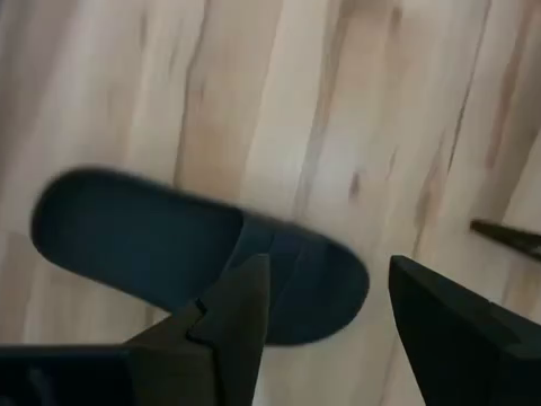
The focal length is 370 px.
depth at the spot at [365, 350] (centimetres):
33.7
depth at the spot at [344, 327] (centimetres):
30.2
Euclidean the spot at [320, 319]–the spot at [162, 223] (centimetres):
14.5
the spot at [377, 288] camera distance (centimetres):
33.3
